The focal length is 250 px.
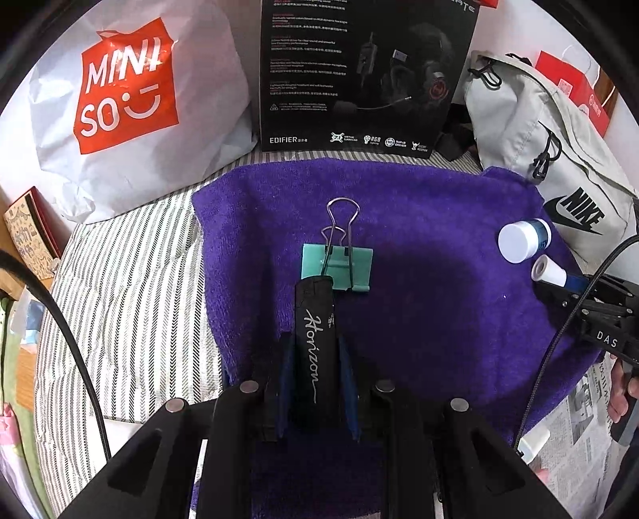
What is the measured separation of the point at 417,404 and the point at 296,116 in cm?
25.0

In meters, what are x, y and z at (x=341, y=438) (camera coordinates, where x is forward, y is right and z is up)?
(0.102, 0.013, -0.080)

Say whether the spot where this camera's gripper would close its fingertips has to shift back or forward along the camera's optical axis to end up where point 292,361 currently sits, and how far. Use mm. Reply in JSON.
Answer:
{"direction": "back", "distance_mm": 25}

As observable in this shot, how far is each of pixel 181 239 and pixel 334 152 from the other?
18.3 centimetres

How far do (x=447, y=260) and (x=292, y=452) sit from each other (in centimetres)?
16.7

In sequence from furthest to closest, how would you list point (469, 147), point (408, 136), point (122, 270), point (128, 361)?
point (469, 147)
point (408, 136)
point (122, 270)
point (128, 361)

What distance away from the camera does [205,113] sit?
14.4 centimetres

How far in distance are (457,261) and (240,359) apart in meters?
0.17

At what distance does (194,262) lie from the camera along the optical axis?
0.16 meters

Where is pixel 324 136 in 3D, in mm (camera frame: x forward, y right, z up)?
(231, 9, 150)

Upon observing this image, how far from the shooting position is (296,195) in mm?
170

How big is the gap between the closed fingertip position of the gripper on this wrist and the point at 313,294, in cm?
2.6

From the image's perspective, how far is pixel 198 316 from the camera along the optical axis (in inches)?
5.47

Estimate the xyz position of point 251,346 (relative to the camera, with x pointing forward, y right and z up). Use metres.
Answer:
(0.108, -0.030, -0.032)

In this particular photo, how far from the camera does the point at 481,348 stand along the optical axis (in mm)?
133

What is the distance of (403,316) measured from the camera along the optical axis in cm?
14.3

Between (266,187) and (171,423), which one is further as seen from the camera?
(266,187)

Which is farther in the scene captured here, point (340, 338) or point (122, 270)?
point (122, 270)

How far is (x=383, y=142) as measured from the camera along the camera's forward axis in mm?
244

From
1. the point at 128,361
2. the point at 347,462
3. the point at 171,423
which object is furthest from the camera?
the point at 128,361

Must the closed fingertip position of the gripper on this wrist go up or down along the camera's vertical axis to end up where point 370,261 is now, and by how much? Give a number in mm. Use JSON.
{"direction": "up", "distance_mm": 44}

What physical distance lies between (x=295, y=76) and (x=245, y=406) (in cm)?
24.5

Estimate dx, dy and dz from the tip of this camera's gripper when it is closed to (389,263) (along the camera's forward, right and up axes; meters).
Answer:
(0.033, 0.051, 0.044)

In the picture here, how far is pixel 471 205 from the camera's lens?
7.93 inches

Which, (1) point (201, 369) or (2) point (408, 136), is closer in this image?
(1) point (201, 369)

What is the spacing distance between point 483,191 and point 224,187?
23.9 cm

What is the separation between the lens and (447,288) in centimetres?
15.6
